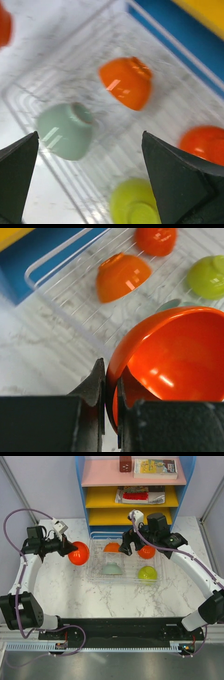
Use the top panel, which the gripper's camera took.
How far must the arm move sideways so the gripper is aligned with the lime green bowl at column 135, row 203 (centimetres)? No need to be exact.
7 cm to the right
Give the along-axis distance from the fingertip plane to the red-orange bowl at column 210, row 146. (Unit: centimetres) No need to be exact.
7 cm
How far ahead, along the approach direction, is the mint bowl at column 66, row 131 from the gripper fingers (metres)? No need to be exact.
0.09 m
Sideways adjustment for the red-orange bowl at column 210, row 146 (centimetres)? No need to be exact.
20 cm to the right
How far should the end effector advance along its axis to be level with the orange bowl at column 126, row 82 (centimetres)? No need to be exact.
16 cm
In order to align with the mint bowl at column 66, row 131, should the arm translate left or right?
left
